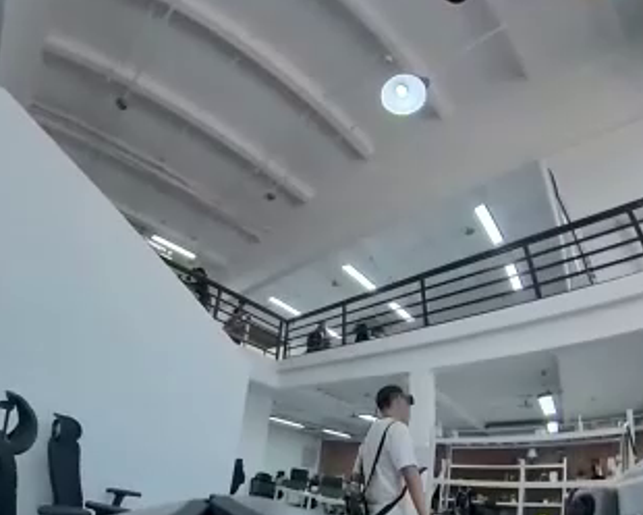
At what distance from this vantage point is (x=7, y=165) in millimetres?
1791

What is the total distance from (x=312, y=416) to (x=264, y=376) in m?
3.051

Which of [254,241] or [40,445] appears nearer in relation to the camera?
[40,445]

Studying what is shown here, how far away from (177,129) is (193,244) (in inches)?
134.85

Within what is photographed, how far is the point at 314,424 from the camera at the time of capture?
758.2 centimetres

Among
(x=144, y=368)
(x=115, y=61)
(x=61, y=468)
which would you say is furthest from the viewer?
(x=115, y=61)

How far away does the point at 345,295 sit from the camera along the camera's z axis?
9.316 m

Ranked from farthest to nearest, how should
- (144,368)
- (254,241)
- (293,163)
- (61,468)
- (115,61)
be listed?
(254,241) → (293,163) → (115,61) → (144,368) → (61,468)

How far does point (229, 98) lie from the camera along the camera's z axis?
556.1cm

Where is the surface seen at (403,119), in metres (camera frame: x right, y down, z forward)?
(1.591, -2.576, 6.201)

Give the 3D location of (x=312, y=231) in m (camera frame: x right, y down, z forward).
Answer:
(-0.202, -0.586, 7.402)

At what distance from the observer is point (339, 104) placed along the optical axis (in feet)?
19.447

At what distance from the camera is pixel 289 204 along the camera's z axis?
299.80 inches

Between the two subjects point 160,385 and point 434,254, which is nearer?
point 160,385

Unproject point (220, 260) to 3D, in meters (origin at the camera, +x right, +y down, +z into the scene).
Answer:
(-2.850, 0.019, 8.878)

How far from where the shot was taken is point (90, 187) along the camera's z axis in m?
2.358

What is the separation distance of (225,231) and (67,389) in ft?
22.094

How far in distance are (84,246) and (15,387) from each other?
1.269 metres

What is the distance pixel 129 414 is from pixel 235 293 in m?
3.709

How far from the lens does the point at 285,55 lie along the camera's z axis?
16.798 feet

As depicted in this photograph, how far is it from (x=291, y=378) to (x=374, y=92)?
527.3cm

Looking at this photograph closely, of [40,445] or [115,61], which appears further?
[115,61]

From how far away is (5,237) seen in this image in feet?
5.196
